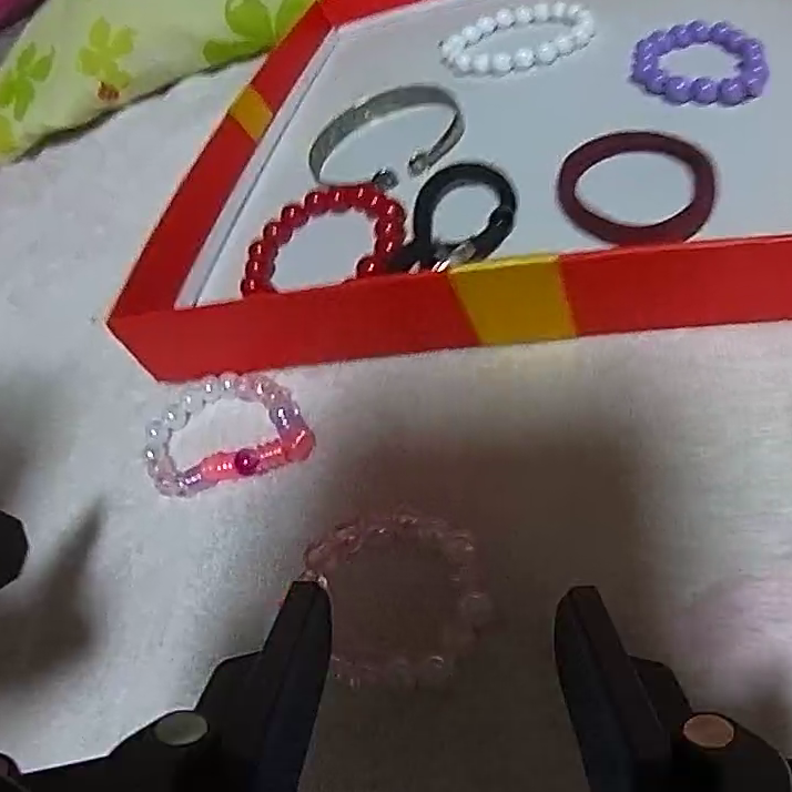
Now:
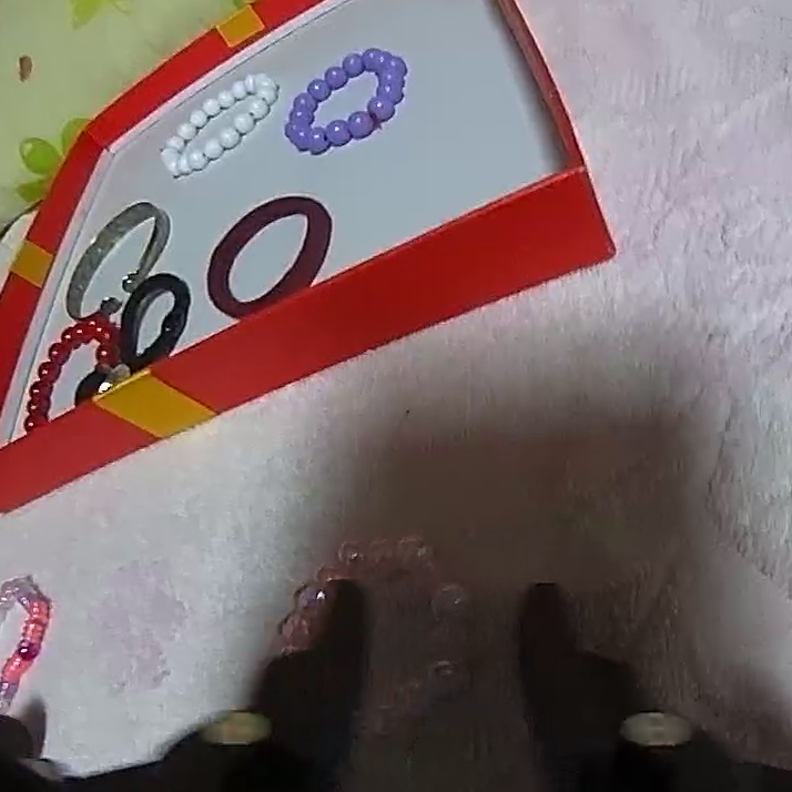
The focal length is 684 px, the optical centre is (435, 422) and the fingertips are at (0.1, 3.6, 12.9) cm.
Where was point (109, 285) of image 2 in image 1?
[380, 159]
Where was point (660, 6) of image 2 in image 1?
out of view
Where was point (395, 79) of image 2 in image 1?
[759, 61]
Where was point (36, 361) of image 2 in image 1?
[251, 217]
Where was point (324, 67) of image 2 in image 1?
[669, 22]
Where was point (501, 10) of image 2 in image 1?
out of view
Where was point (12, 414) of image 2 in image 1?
[207, 270]
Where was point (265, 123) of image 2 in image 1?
[582, 56]
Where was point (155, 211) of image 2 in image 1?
[447, 99]
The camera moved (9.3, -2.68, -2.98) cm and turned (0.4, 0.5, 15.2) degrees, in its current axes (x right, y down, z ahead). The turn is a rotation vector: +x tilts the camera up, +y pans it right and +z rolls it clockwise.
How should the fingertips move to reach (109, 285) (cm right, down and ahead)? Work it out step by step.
Same point in image 1: (380, 159)
Lens distortion: too large to triangulate
Depth by eye ≈ 27.3 cm
Right of the camera ≈ -14.4 cm
Down from the camera ≈ -6.0 cm
Offset = (right, down, depth) - fingertips = (-14.4, -6.0, 27.3) - (0.1, 3.6, 12.9) = (-14.5, -9.6, 14.4) cm
Would the fingertips close on that exact spot? no
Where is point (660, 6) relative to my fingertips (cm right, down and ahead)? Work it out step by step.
Same point in image 1: out of view, so can't triangulate
Depth by eye ≈ 21.1 cm
Right of the camera ≈ 8.4 cm
Down from the camera ≈ -15.6 cm
Offset = (right, down, depth) - fingertips = (8.4, -15.6, 21.1) - (0.1, 3.6, 12.9) = (8.3, -19.2, 8.2) cm
Would the fingertips close on that exact spot? no
